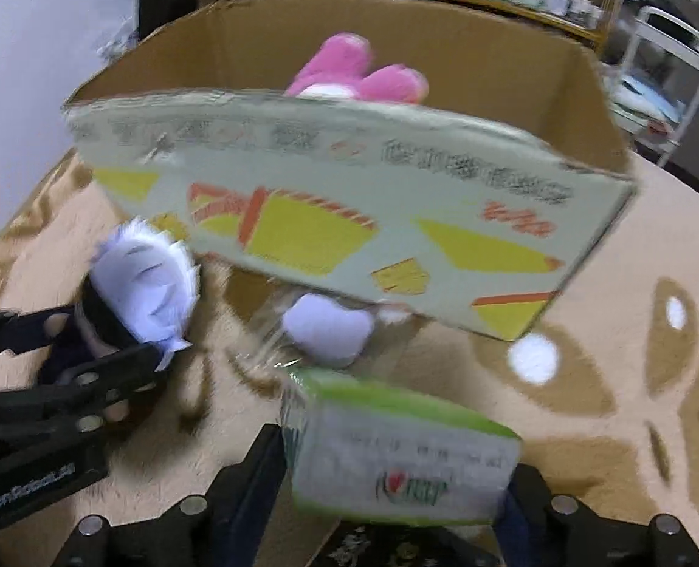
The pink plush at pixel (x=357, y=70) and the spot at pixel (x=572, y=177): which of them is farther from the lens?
That would be the pink plush at pixel (x=357, y=70).
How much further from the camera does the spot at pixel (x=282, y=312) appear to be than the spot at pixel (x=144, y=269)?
3.5 centimetres.
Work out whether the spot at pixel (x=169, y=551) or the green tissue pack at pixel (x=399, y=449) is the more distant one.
The green tissue pack at pixel (x=399, y=449) is deeper.
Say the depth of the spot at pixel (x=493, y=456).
7.9 centimetres from the camera.
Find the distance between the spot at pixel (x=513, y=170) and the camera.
Close to 9.6 centimetres.
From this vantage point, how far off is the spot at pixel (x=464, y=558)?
Its depth is about 10.6 centimetres.
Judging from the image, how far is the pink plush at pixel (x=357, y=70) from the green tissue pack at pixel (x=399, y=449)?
Around 18.0 centimetres.
